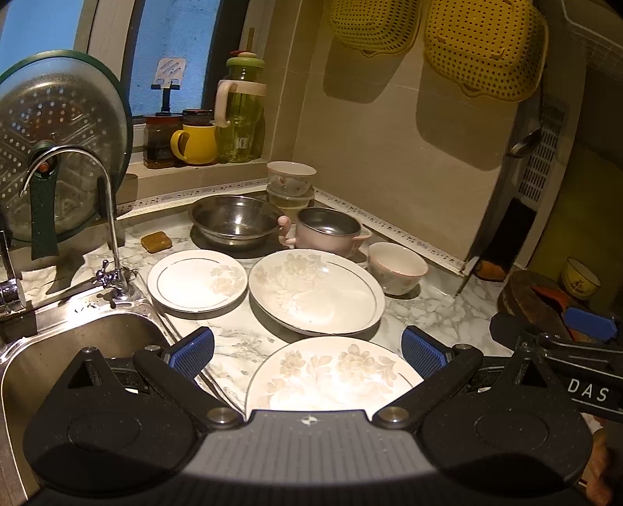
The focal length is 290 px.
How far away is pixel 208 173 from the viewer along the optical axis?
1.885 ft

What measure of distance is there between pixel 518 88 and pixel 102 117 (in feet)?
2.18

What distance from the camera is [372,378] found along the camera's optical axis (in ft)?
1.03

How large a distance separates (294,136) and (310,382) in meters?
0.59

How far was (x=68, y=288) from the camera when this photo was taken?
0.35 m

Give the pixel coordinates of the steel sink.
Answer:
(78, 343)

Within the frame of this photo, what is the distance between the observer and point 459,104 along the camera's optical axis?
0.42 m

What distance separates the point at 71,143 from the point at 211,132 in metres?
0.28

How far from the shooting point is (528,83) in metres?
0.30

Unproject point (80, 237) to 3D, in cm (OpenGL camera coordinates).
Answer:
(-40.3, 3.8, -40.3)

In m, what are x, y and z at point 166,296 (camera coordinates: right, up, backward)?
(-0.202, -0.054, -0.381)

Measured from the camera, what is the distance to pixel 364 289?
1.531 feet

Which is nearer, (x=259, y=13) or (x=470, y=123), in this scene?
(x=470, y=123)

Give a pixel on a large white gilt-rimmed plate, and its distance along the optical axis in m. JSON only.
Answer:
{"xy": [315, 292], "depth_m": 0.464}

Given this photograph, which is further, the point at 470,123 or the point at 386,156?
the point at 386,156

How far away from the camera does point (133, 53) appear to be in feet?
1.29

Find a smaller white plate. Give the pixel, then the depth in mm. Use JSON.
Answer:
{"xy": [196, 280], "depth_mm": 431}

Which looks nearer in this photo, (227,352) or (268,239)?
(227,352)

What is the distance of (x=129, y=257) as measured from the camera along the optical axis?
45.0cm

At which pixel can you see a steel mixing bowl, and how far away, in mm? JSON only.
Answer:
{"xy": [237, 222], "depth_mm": 591}

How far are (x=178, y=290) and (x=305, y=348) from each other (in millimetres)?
212
